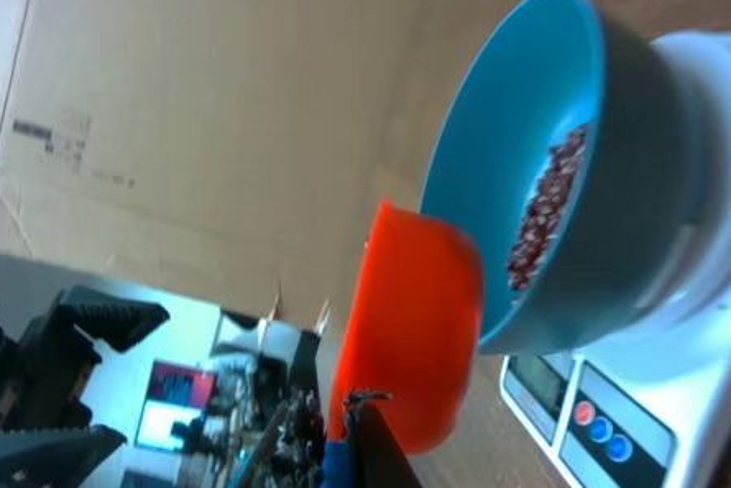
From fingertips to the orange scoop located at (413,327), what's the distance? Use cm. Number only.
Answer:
2.9
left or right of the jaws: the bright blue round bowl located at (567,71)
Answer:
right
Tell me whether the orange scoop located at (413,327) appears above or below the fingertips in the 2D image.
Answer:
above
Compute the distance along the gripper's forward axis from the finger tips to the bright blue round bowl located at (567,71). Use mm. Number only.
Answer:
214
